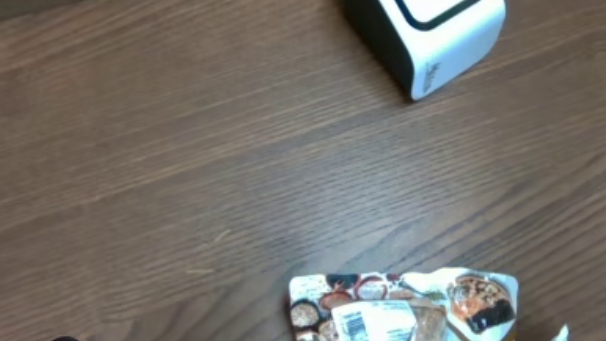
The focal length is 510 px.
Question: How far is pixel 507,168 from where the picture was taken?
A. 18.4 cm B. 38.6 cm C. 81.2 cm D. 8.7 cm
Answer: B

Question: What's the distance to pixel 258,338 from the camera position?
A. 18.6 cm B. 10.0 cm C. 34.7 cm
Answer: C

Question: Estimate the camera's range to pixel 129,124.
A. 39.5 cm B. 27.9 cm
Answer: A

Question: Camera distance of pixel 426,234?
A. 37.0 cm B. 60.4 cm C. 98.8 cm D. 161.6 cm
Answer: A

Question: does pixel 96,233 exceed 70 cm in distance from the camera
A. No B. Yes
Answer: A

